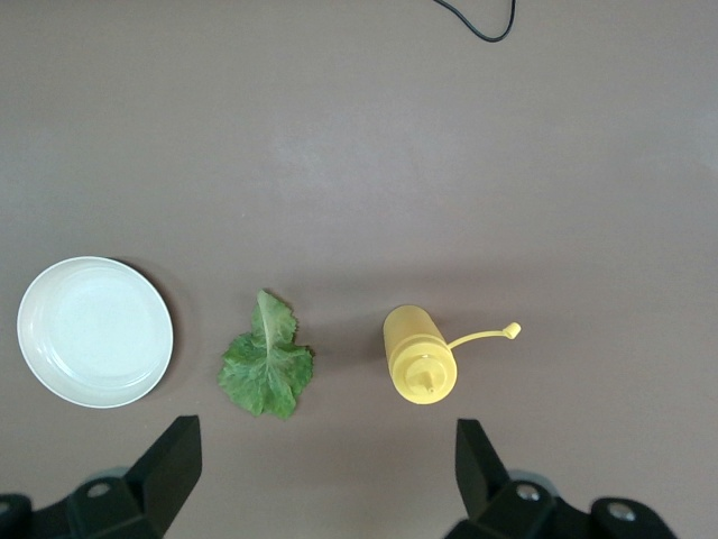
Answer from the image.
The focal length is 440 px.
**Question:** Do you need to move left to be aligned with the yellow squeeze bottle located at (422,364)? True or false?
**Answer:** False

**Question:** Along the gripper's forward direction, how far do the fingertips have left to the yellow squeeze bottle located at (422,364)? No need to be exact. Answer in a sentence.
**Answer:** Only counting the approach direction, the yellow squeeze bottle located at (422,364) is forward of the fingertip plane by 23 cm.

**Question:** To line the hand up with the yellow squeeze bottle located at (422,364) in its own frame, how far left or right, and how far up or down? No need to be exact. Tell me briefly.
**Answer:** You'd move 7 cm to the right and 5 cm down.

